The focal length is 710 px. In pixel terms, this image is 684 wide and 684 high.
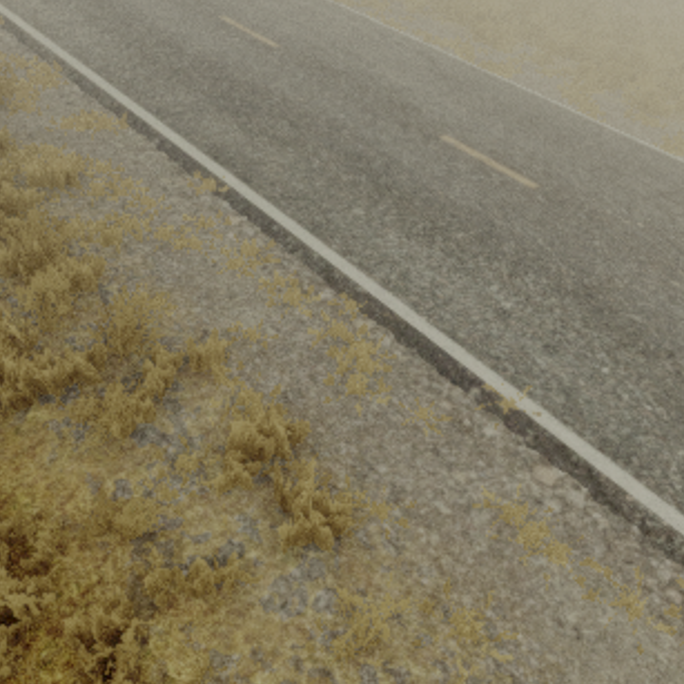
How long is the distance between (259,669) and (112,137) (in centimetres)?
764

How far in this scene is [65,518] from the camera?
5.28 m

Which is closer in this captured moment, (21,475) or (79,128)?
(21,475)

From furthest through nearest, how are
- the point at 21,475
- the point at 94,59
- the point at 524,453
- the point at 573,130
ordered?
1. the point at 573,130
2. the point at 94,59
3. the point at 524,453
4. the point at 21,475

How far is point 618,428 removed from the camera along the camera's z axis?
22.0ft

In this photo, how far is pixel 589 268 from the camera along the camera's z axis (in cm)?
865

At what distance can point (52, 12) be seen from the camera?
41.8 feet

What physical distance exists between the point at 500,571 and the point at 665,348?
3.48m

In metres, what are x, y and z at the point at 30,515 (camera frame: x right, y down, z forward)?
(-2.35, 1.30, 5.25)

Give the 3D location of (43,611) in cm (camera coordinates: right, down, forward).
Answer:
(-198, 177, 464)

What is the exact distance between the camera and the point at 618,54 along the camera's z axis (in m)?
16.5

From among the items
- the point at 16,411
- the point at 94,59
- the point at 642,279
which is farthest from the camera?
the point at 94,59

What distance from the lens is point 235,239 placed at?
8.33 meters

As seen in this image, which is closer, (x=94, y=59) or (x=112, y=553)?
(x=112, y=553)

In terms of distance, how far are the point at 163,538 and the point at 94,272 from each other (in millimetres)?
3165

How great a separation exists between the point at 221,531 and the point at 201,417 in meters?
1.15

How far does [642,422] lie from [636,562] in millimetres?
1484

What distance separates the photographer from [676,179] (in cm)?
1131

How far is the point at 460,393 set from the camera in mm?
6912

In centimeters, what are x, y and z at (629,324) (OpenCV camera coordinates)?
(307, -21, 791)

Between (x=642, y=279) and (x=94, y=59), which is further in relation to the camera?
(x=94, y=59)

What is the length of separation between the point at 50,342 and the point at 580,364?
507 cm

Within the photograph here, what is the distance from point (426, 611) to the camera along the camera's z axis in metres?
5.13
